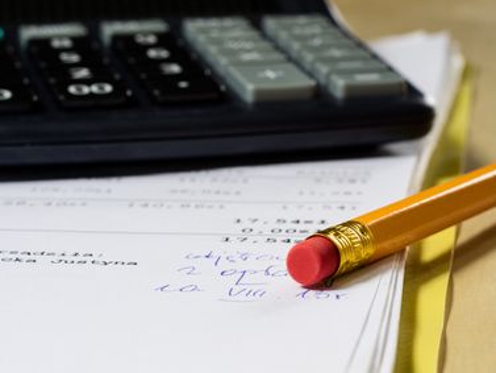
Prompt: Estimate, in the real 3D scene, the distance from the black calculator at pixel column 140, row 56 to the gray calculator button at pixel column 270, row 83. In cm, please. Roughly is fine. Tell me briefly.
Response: Just about 3 centimeters.

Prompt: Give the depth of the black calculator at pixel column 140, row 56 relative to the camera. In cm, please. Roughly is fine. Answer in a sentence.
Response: I'd say 36 centimeters.

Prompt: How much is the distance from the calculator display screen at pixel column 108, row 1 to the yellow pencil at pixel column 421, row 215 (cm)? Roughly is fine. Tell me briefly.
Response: Best guess: 12 centimeters.

